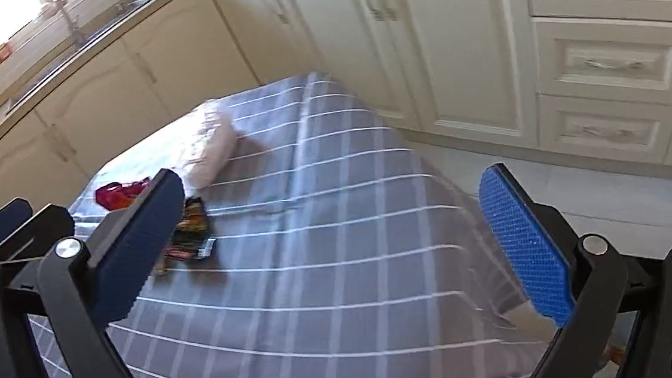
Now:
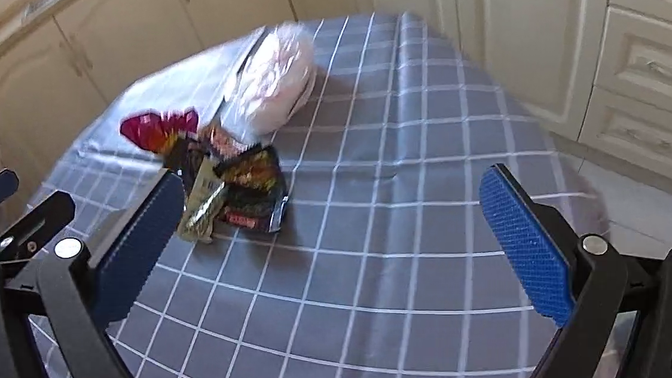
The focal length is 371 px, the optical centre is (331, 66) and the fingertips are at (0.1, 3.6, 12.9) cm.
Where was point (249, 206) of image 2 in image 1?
[184, 243]
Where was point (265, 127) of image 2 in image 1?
[198, 184]
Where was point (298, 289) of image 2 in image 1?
[222, 300]
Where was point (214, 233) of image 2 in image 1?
[166, 267]
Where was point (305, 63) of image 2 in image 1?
[225, 129]
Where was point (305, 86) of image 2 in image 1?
[225, 148]
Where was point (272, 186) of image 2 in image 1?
[203, 227]
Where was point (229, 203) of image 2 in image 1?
[173, 243]
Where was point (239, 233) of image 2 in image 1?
[182, 265]
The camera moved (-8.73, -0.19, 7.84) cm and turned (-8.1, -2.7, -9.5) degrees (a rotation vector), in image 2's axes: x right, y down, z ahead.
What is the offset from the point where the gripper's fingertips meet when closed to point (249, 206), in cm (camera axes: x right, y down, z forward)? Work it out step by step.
Match in image 1: (184, 243)
Lens distortion: too large to triangulate
Estimated depth ≈ 26.0 cm
Right of the camera ≈ -6.2 cm
Down from the camera ≈ 10.5 cm
Offset = (right, down, depth) - fingertips = (-6.2, 10.5, 26.0) - (0.1, 3.6, 12.9) = (-6.3, 6.9, 13.1) cm
Between the fingers? no
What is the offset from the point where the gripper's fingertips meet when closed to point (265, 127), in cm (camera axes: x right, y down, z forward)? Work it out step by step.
Match in image 1: (198, 184)
Lens distortion: too large to triangulate
Estimated depth ≈ 32.7 cm
Right of the camera ≈ -6.0 cm
Down from the camera ≈ 5.5 cm
Offset = (right, down, depth) - fingertips = (-6.0, 5.5, 32.7) - (0.1, 3.6, 12.9) = (-6.1, 1.9, 19.8) cm
Between the fingers? no
